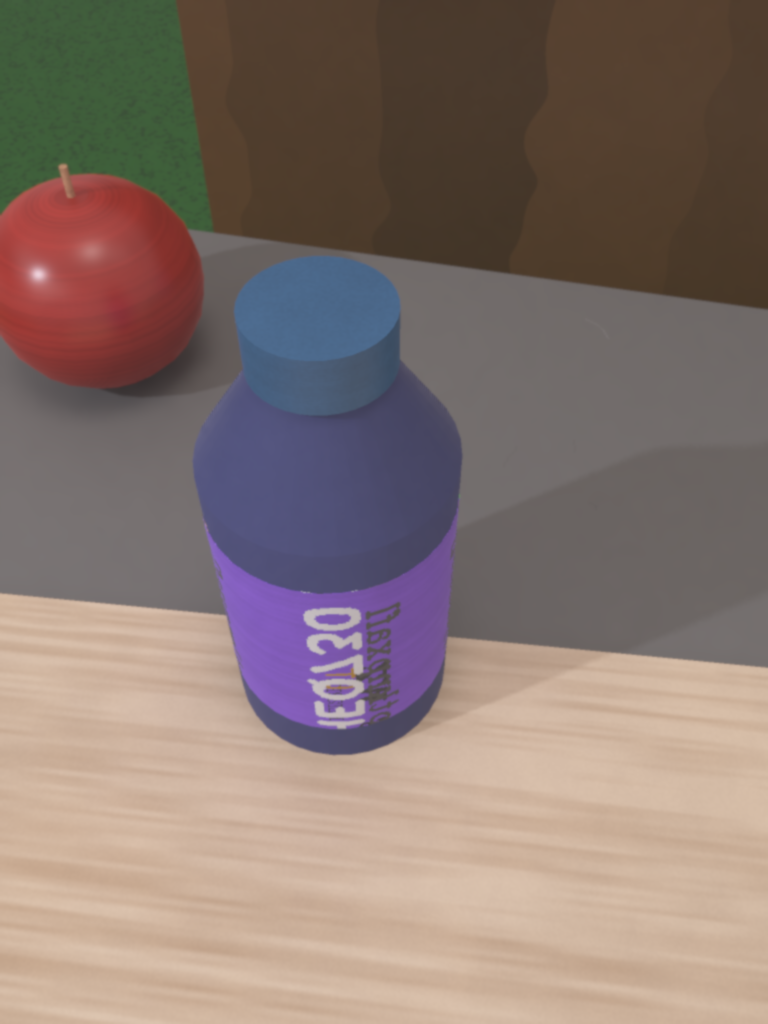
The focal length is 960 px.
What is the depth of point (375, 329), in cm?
16.9
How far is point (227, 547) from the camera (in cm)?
19.6
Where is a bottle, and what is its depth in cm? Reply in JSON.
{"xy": [331, 509], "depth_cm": 18.2}
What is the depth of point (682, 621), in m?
0.280
